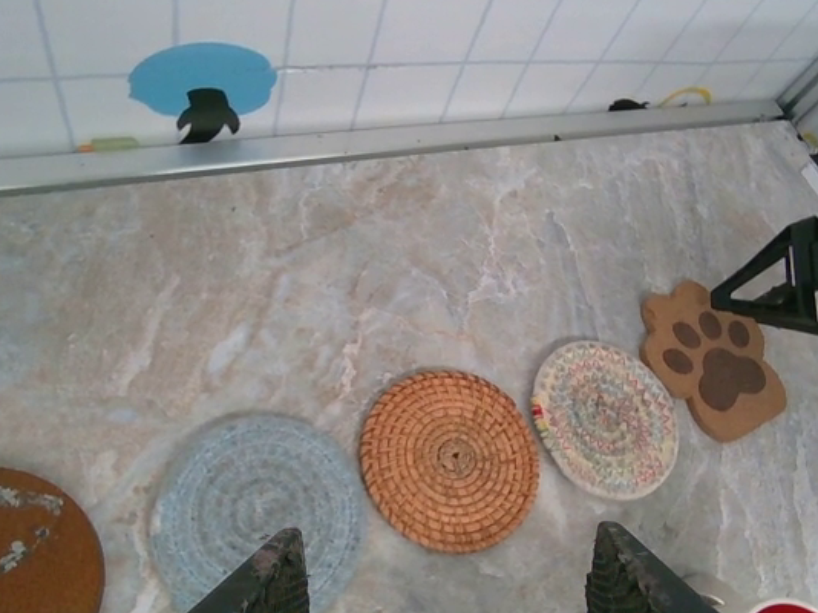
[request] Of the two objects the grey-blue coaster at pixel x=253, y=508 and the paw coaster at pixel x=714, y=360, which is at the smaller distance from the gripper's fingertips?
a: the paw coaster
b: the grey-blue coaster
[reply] b
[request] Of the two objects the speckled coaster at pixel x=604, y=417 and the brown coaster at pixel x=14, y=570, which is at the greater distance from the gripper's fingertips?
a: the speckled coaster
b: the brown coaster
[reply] a
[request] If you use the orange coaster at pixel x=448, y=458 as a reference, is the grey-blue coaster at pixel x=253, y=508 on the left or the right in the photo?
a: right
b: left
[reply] b
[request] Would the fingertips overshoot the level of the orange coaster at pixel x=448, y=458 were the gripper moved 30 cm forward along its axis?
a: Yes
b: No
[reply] a
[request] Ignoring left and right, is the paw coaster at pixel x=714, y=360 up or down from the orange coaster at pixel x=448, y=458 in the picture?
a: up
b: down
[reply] a
